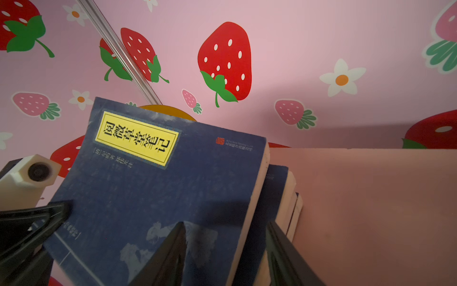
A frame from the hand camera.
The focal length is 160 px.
In camera coordinates, the navy book @ column 161, row 170 has a depth of 13.3 cm.
To line up with the navy book @ column 161, row 170, the gripper must shift left.
Measured in the wrist cam image, the navy book @ column 161, row 170's vertical distance from the end effector's aim line is 0.6 cm up.
